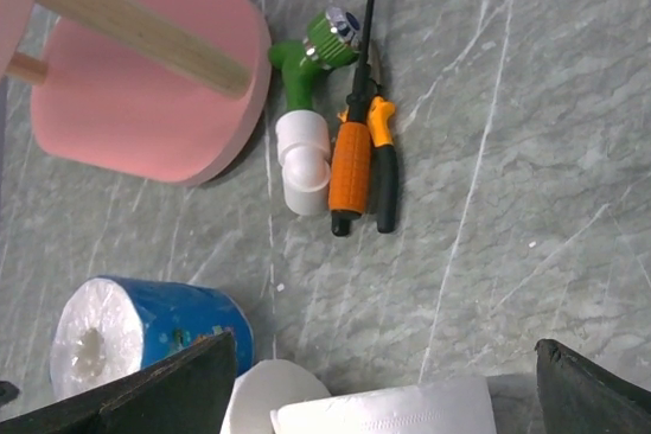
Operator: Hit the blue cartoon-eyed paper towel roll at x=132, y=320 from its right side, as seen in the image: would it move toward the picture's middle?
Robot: No.
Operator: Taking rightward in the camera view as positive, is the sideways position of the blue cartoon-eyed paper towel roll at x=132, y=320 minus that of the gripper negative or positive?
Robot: Negative.
